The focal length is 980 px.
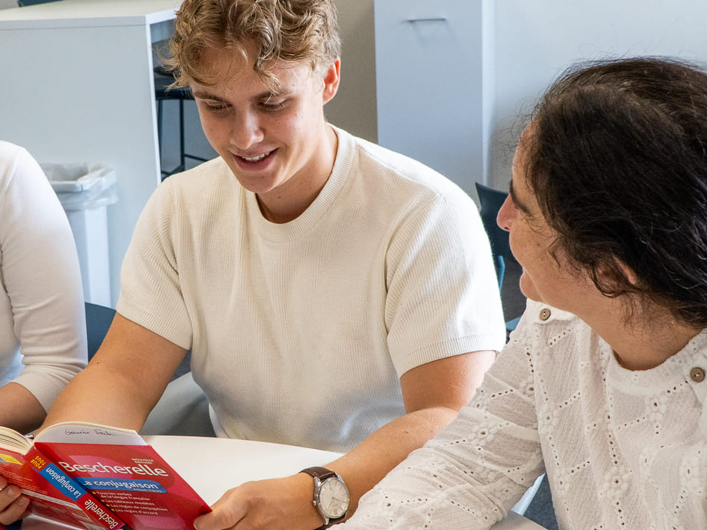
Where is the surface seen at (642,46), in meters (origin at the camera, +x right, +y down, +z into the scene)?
(1.30, -0.99, 4.62)

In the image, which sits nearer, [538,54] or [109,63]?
[109,63]

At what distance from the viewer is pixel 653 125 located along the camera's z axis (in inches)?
36.1

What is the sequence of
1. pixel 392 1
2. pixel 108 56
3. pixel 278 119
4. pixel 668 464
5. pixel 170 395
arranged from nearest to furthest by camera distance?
pixel 668 464, pixel 278 119, pixel 170 395, pixel 108 56, pixel 392 1

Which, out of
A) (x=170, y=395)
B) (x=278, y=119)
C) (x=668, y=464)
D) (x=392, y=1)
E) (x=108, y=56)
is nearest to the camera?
(x=668, y=464)

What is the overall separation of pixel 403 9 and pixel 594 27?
3.08 ft

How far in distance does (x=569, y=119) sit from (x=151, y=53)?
226cm

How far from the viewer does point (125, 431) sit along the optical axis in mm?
957

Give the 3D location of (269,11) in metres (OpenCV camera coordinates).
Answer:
(-0.12, -0.35, 1.35)

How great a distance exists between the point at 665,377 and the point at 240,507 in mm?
473

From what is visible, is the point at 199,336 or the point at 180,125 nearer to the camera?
the point at 199,336

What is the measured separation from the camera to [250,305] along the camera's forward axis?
153cm

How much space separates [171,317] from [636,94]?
87 cm

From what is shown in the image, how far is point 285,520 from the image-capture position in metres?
1.13

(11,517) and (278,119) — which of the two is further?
(278,119)

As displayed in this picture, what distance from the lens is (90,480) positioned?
3.45ft

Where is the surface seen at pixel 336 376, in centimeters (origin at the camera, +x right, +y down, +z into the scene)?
(-3, 17, 152)

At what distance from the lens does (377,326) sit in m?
1.49

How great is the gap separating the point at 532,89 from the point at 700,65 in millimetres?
3914

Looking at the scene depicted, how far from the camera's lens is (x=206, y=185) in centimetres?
160

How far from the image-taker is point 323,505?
118 cm

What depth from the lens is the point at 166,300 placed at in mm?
1560

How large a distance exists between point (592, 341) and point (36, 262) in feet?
3.26
